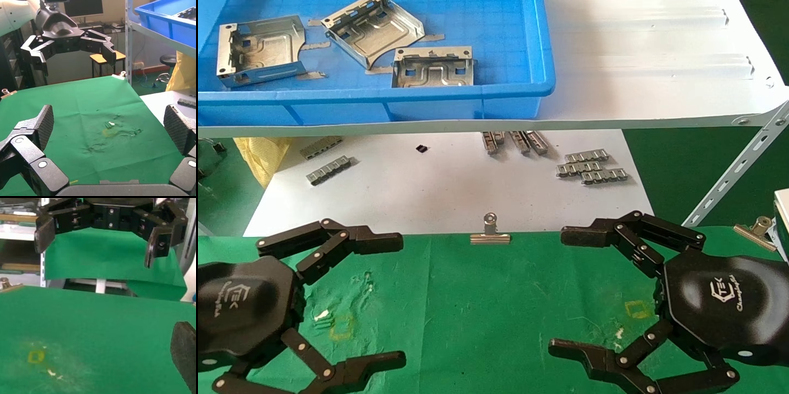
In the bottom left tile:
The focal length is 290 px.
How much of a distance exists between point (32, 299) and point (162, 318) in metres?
0.316

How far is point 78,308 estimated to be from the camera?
0.708m

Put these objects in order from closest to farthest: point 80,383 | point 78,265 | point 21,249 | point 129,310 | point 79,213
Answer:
point 79,213 < point 80,383 < point 129,310 < point 78,265 < point 21,249

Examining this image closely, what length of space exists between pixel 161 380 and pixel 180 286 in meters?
0.783

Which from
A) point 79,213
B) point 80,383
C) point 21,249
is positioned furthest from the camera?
point 21,249

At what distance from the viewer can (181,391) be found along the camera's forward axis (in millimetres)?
532

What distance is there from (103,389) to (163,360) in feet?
0.491

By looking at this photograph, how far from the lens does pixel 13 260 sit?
5.310ft

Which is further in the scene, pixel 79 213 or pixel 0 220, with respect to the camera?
pixel 0 220

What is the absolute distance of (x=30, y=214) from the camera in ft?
4.761

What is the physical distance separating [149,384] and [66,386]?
0.492 feet

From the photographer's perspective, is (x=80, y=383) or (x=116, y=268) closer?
(x=80, y=383)

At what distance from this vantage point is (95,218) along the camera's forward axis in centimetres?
32.7

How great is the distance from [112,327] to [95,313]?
2.34 inches

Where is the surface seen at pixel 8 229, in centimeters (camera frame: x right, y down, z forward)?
(-43.4, -31.9, 138.7)

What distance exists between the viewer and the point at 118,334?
0.646 m

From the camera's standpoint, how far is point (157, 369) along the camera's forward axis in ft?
1.877

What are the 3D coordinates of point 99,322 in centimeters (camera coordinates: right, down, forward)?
(0.1, 6.2, 67.1)

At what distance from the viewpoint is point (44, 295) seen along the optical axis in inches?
29.10

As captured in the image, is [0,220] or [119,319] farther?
[0,220]

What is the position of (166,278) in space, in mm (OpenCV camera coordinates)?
(279, -71, 1276)

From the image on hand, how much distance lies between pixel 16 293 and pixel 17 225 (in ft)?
2.665

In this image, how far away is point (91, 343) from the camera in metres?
0.607
